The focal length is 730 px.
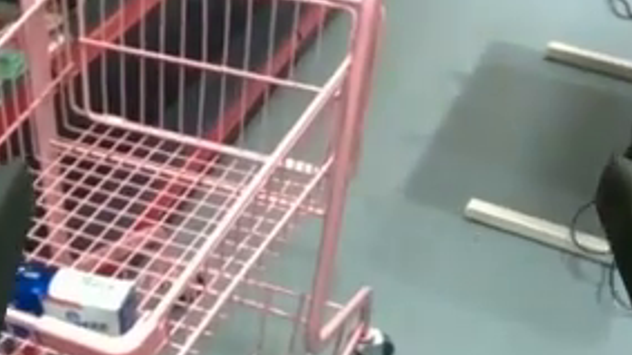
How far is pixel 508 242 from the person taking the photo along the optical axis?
62.31 inches

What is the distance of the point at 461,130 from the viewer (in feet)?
6.062

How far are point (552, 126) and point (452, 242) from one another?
19.26 inches

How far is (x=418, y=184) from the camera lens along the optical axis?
1706 millimetres

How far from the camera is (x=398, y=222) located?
5.303 ft

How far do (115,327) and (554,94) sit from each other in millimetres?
1587

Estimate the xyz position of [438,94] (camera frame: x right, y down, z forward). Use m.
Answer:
(0.299, -0.206, 1.943)

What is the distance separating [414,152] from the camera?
5.843ft

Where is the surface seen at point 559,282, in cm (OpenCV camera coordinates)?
(47.3, 21.4, 151.0)

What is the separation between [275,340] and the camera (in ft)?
4.377

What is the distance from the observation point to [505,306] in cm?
145.8

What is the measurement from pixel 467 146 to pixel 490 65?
335 mm

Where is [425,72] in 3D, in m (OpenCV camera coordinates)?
(0.273, -0.272, 2.000)

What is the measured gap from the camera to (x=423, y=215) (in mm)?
1636

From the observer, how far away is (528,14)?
2218 millimetres
